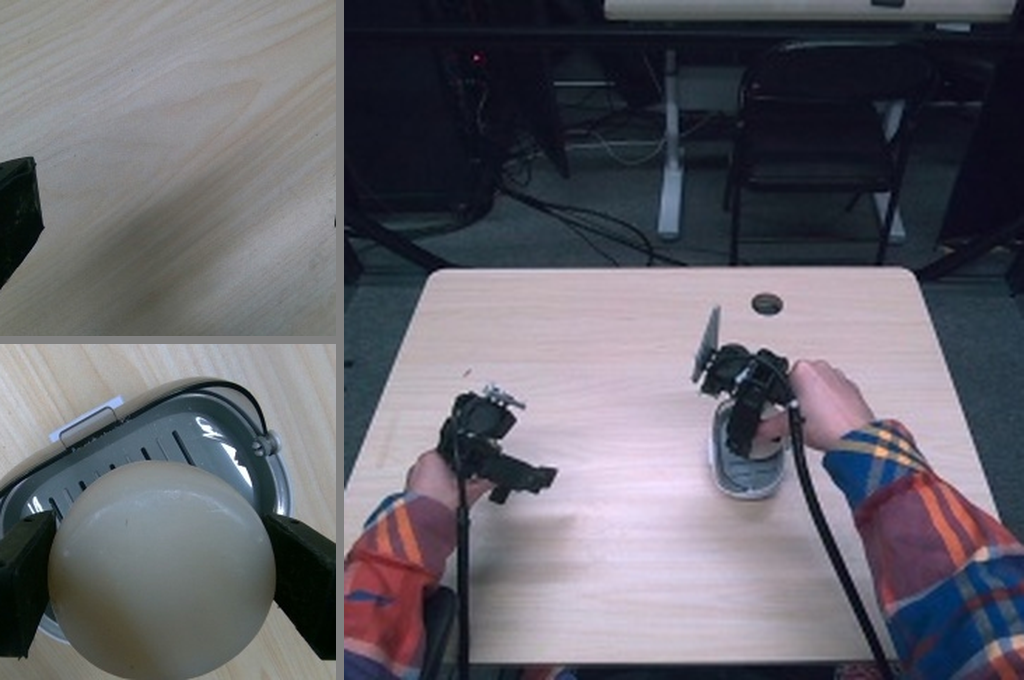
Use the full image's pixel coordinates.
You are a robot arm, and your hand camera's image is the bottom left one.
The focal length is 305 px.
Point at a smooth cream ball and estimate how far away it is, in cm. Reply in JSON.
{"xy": [162, 570], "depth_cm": 7.3}
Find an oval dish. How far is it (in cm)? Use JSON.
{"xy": [226, 435], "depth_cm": 13.7}
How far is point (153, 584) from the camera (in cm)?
7.4
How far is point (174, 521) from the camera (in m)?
0.07
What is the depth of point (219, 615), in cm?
7.7
